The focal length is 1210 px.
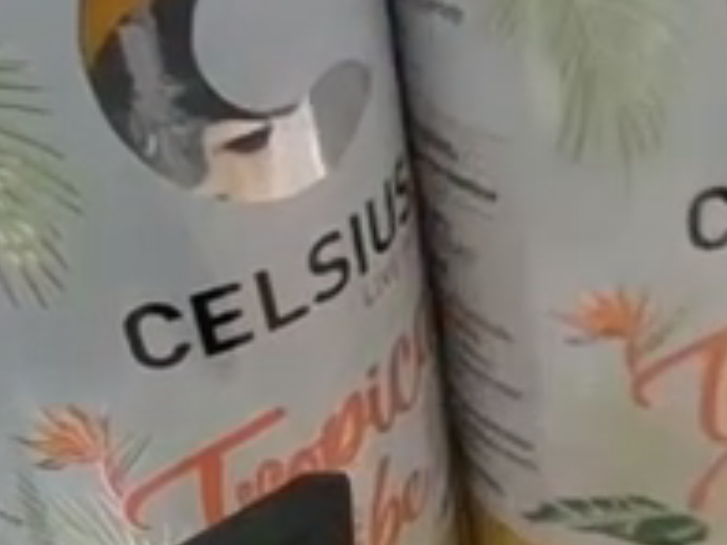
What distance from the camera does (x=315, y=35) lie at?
110 millimetres

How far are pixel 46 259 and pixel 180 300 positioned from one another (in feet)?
0.039

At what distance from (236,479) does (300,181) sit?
0.105 ft

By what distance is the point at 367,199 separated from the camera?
0.402 ft

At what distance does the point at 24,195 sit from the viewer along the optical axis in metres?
0.106

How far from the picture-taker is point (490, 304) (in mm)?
137

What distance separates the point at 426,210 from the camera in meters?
0.141

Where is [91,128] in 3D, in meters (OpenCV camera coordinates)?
(-0.022, -0.012, 0.103)

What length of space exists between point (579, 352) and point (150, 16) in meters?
0.060

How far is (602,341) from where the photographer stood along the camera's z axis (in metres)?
0.131

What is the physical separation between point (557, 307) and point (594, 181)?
0.017 meters

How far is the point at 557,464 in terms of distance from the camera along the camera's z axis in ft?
0.473

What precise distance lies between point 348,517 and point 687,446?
0.051 meters

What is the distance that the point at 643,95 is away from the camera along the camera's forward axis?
11.2cm

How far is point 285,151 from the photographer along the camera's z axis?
11.2 centimetres

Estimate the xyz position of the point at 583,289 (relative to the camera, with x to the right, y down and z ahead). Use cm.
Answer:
(2.4, 0.2, 12.8)

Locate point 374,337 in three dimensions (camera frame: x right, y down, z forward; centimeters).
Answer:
(0.2, 0.7, 13.0)
